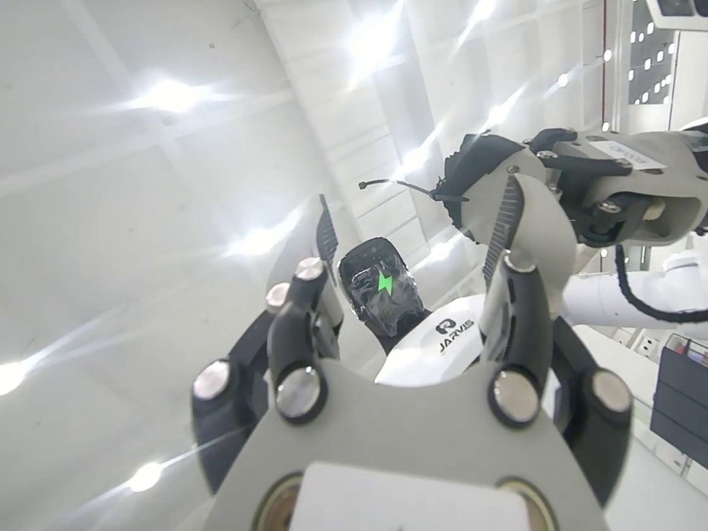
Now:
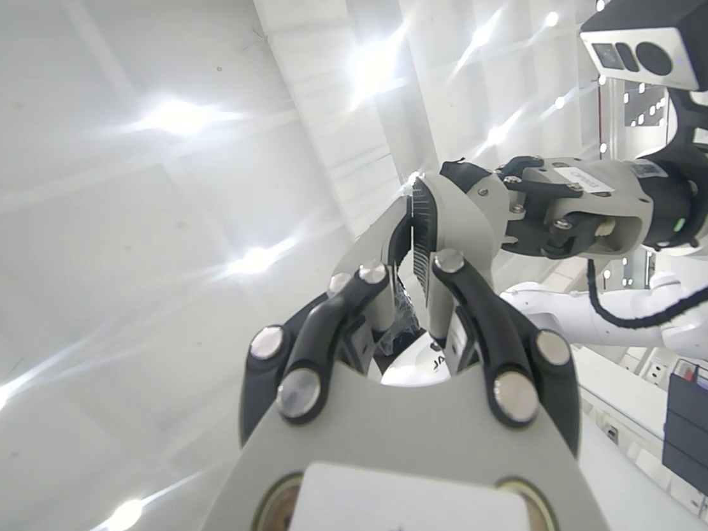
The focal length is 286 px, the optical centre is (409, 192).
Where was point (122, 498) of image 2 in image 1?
[141, 462]
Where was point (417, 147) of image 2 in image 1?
[416, 127]
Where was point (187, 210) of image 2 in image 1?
[186, 192]
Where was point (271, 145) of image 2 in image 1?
[269, 125]
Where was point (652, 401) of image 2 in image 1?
[643, 373]
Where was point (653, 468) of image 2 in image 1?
[641, 432]
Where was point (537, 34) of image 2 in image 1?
[541, 7]
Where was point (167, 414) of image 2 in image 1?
[178, 387]
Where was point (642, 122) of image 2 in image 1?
[646, 100]
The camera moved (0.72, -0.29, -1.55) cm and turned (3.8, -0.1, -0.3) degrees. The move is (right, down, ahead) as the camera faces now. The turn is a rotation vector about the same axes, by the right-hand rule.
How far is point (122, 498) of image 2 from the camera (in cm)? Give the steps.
Match in image 1: (141, 462)
Lens distortion: too large to triangulate
Estimated depth ~ 327.6 cm
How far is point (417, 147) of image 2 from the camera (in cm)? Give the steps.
Match in image 1: (416, 127)
Lens distortion: small
With the camera's turn undone = (416, 127) rotated by (-3.8, 0.1, 0.3) degrees = (417, 147)
Shift in x = 417 - 417 = 0 px, too small to triangulate
Estimated depth ~ 549.9 cm
